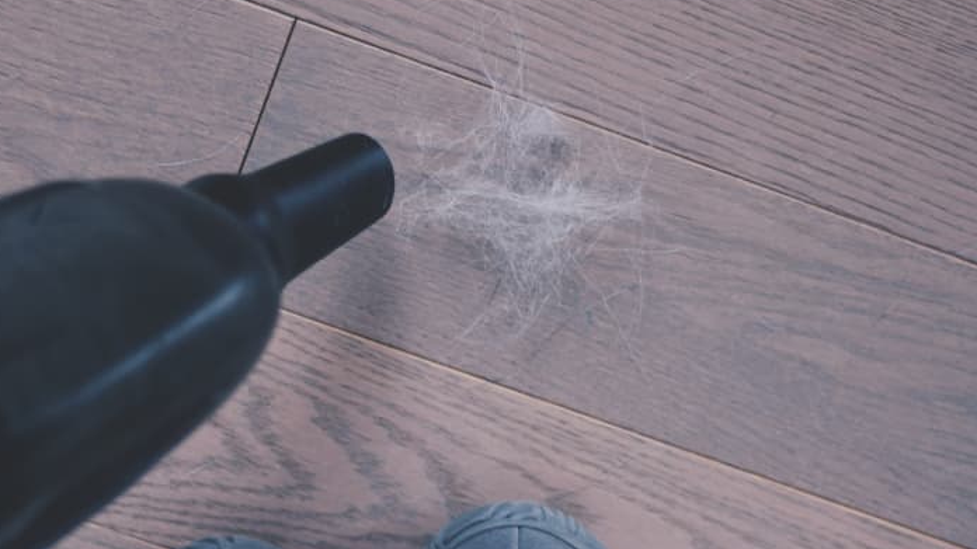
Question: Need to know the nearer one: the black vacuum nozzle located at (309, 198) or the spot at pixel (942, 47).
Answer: The black vacuum nozzle located at (309, 198).

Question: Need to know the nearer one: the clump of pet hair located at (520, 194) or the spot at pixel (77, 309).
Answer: The spot at pixel (77, 309).

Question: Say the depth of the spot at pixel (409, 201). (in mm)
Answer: Approximately 541mm.

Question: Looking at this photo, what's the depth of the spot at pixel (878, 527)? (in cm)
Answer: Approximately 54.5cm.

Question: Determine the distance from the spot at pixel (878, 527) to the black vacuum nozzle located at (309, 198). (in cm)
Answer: Approximately 26.5cm.

